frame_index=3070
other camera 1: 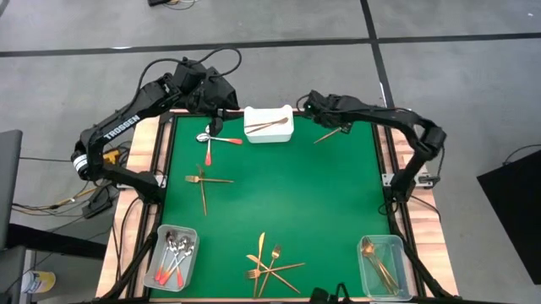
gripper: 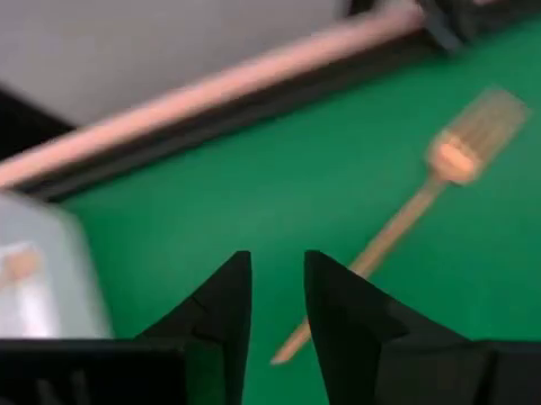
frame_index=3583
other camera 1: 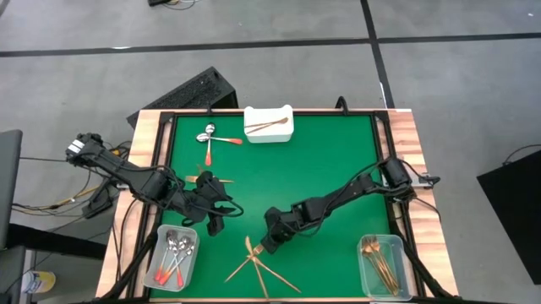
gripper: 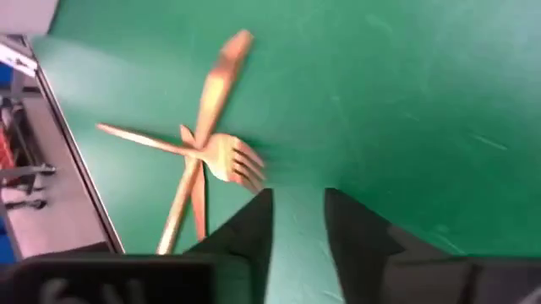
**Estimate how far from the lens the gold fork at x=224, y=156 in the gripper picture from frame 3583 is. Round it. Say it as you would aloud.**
Fourteen centimetres

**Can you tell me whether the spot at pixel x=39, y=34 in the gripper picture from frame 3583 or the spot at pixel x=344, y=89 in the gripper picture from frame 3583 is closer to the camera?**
The spot at pixel x=344, y=89 in the gripper picture from frame 3583

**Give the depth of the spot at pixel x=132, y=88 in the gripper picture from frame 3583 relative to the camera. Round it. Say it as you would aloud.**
Nineteen centimetres

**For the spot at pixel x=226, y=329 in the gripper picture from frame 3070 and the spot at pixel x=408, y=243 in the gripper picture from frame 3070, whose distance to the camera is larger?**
The spot at pixel x=408, y=243 in the gripper picture from frame 3070

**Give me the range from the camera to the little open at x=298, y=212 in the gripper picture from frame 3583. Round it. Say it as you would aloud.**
Twelve centimetres

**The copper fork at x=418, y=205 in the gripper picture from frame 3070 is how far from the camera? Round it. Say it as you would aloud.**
Twenty-one centimetres

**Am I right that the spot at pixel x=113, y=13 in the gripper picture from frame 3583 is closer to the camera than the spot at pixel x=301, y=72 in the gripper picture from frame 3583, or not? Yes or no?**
No

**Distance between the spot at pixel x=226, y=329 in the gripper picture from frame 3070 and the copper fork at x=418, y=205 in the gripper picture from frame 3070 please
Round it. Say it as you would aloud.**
Seventeen centimetres

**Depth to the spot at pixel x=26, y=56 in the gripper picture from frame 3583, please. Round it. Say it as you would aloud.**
Thirty centimetres

